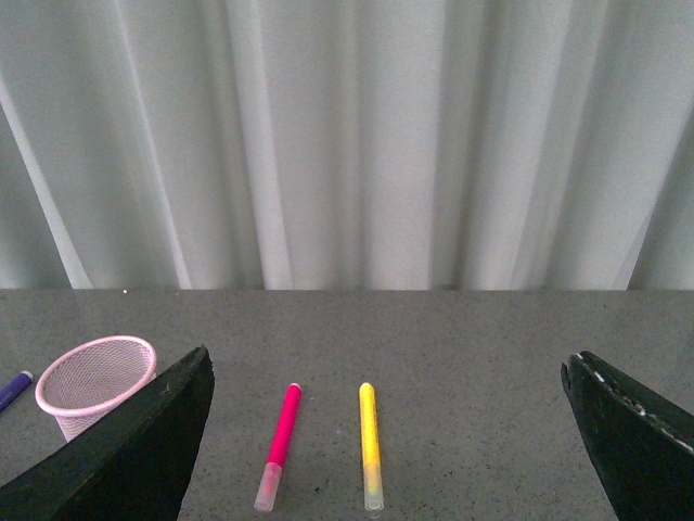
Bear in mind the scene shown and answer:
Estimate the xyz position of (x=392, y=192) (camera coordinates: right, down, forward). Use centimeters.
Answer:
(6.1, -9.9, 58.8)

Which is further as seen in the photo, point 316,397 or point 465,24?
point 465,24

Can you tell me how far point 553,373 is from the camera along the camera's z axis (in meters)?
0.492

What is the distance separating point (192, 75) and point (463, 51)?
0.327 metres

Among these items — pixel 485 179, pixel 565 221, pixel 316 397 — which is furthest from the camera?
pixel 565 221

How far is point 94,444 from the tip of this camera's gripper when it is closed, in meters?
0.058

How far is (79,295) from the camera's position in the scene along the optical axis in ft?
2.112

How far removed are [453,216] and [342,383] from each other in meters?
0.305

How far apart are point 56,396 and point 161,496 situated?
1.153ft

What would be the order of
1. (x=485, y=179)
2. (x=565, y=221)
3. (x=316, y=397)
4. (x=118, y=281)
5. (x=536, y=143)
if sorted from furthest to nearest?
1. (x=118, y=281)
2. (x=565, y=221)
3. (x=485, y=179)
4. (x=536, y=143)
5. (x=316, y=397)

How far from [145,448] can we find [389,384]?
16.71 inches

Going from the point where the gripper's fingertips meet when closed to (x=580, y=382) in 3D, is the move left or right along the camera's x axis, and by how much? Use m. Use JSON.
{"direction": "right", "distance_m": 0.043}

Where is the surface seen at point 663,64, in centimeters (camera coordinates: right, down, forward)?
(36.5, -23.2, 49.5)

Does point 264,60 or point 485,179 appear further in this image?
point 485,179

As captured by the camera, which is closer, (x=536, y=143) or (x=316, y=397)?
(x=316, y=397)

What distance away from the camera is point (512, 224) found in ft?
1.968

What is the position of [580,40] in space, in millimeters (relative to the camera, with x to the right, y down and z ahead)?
(269, -260, 494)

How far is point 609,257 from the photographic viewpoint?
62.9cm

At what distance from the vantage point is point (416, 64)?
0.495 metres

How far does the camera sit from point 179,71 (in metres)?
0.505

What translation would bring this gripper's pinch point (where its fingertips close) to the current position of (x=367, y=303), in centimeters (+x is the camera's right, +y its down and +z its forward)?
(2.0, 3.1, 52.2)

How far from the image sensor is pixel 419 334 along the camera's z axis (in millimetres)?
555

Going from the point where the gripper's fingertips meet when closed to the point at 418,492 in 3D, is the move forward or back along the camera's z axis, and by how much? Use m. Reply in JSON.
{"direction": "forward", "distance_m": 0.265}

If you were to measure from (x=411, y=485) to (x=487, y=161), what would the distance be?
416 millimetres

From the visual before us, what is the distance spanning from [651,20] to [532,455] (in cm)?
49.2

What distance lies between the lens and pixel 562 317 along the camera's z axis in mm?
587

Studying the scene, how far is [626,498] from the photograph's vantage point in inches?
3.17
